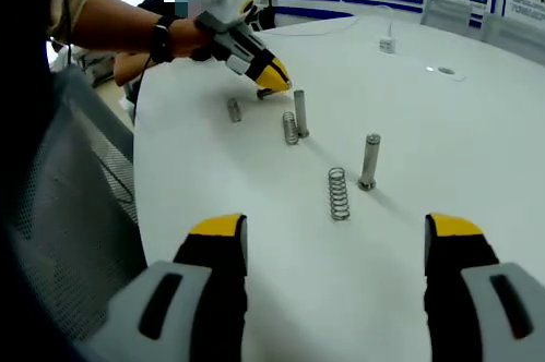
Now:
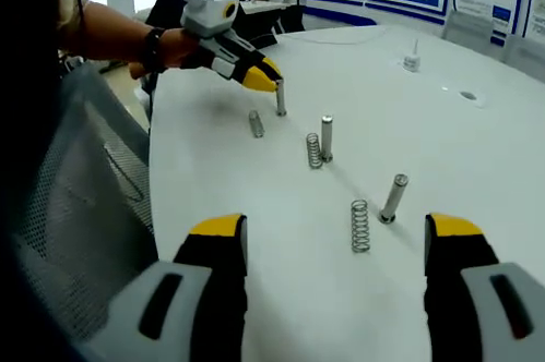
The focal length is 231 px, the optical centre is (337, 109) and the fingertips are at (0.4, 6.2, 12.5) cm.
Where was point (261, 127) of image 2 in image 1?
[239, 112]
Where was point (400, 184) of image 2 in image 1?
[373, 143]
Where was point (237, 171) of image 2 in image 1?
[217, 154]
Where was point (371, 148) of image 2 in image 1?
[348, 122]
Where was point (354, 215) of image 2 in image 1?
[331, 183]
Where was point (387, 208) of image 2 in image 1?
[365, 174]
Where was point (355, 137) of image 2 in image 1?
[331, 114]
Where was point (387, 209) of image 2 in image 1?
[365, 175]
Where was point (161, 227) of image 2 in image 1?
[145, 217]
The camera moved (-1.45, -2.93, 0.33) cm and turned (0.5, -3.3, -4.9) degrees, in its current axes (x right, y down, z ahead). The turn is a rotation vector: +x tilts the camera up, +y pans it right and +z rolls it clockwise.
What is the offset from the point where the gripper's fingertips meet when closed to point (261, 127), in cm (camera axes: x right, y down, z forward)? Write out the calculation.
In image 1: (239, 112)
Lens distortion: small
With the camera's turn undone = (239, 112) rotated by (-0.5, 3.3, 4.9) degrees = (254, 106)
Disparity in y = 106 - 127 = -21 px
Pixels from centre = 106 - 109 = -3 px
Depth = (focal length * move down - pixels from centre * move ahead) / disparity = (231 * (-2.93) - (-3) * 0.33) / (-21) = (-676.83 - (-0.99)) / (-21) = -675.84 / (-21) = 32.2 cm
Right of the camera ~ -10.9 cm
Down from the camera ~ 2.7 cm
Offset = (right, down, depth) - fingertips = (-10.9, 2.7, 32.2) - (0.4, 6.2, 12.5) = (-11.3, -3.5, 19.7) cm
If I closed now, would that point be between the fingertips? no
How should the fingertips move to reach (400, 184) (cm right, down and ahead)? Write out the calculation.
In image 1: (373, 143)
Lens distortion: too large to triangulate
Estimated depth ~ 17.4 cm
Right of the camera ~ 5.1 cm
Down from the camera ~ 6.1 cm
Offset = (right, down, depth) - fingertips = (5.1, 6.1, 17.4) - (0.4, 6.2, 12.5) = (4.7, -0.1, 4.9) cm
If I closed now, would that point be between the fingertips? no
